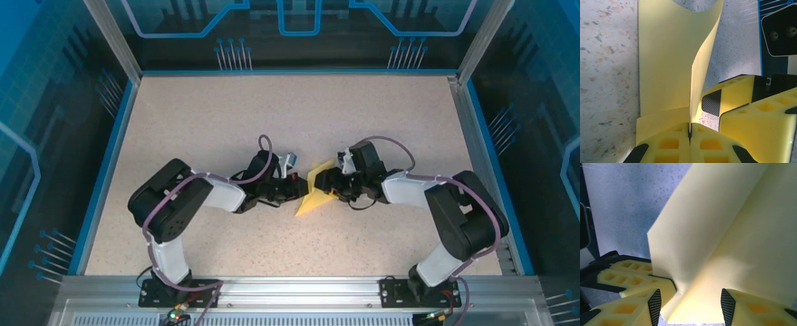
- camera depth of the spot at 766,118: 0.070 meters
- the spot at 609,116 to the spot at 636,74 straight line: 0.031 meters
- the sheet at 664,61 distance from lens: 0.109 meters
